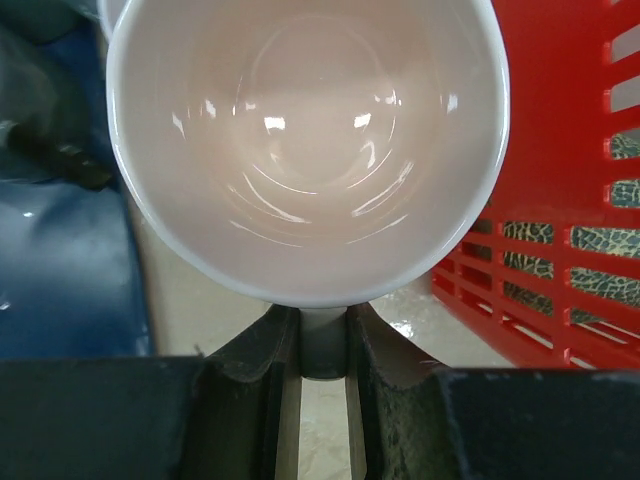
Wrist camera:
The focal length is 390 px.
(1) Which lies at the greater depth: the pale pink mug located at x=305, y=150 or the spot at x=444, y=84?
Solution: The pale pink mug located at x=305, y=150.
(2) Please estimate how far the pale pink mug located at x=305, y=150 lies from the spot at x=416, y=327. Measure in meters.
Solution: 0.227 meters.
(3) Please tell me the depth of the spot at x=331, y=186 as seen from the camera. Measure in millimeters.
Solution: 128 millimeters.
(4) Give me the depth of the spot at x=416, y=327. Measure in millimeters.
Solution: 317 millimeters.
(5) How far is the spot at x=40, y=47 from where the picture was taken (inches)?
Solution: 10.3 inches.
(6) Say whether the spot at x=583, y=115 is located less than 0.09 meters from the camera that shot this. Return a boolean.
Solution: False
